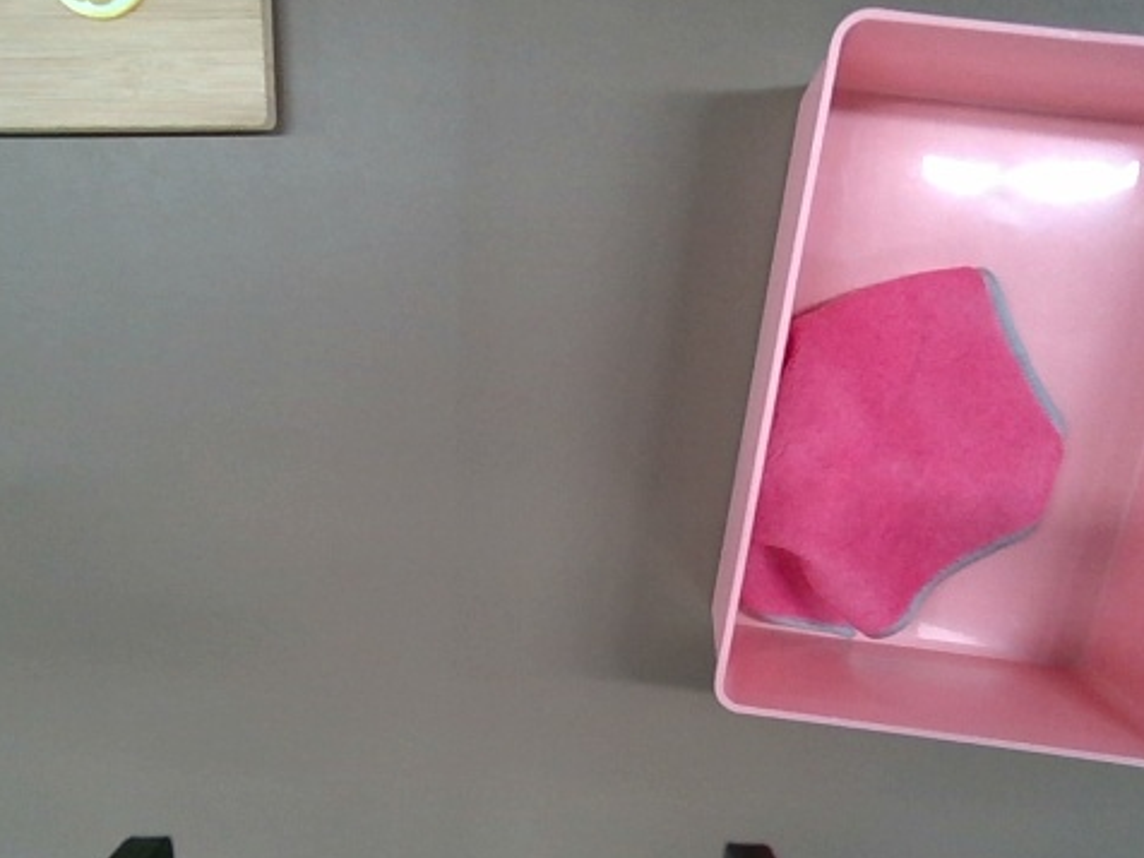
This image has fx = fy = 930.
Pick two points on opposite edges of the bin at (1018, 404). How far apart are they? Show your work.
Real span ≈ 32.3 cm
Opposite edges: (973, 741), (1068, 31)
Apparent span = √((1068 - 973)² + (741 - 31)²) = 716 px
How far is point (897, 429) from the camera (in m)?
0.514
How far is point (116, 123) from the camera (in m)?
0.502
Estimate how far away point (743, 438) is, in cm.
50.7
